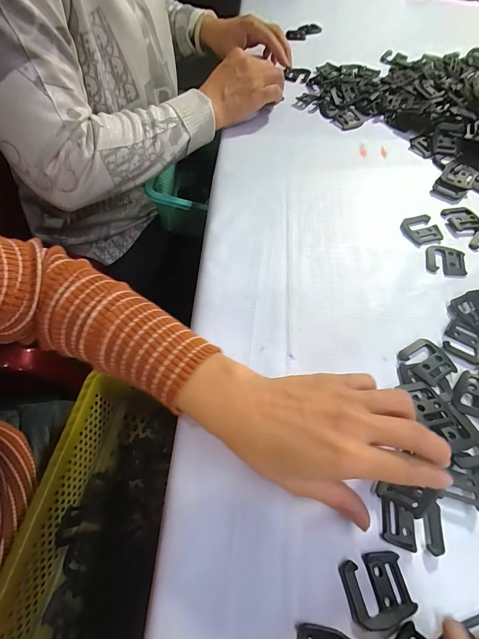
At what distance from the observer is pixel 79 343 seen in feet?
0.774

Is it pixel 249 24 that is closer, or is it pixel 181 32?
pixel 249 24

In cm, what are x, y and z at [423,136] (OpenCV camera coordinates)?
(26.3, -26.3, 44.4)

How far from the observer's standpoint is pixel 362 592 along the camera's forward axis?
200 mm

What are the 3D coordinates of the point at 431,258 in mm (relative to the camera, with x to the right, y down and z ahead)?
(207, -66, 334)

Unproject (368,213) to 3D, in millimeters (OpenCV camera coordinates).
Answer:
(156, -128, 373)

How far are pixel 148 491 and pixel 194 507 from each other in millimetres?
202

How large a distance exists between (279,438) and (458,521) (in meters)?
0.156

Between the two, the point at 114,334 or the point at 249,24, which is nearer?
the point at 114,334

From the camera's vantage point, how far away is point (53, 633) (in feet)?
1.050

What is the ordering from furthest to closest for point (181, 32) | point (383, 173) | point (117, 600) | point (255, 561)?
point (181, 32) → point (383, 173) → point (117, 600) → point (255, 561)

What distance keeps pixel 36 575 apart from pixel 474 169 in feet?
2.257

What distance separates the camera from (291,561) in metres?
0.207

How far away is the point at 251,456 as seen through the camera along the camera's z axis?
0.189 m

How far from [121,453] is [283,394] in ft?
0.999

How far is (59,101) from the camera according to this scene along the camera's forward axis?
303 mm

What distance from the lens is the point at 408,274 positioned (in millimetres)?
325

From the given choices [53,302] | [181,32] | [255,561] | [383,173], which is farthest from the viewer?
[181,32]

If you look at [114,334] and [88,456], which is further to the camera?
[88,456]

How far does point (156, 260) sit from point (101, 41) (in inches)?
11.91

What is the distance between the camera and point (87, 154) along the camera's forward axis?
32.8 cm

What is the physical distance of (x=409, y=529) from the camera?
0.214 meters

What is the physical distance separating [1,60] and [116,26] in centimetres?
21.8
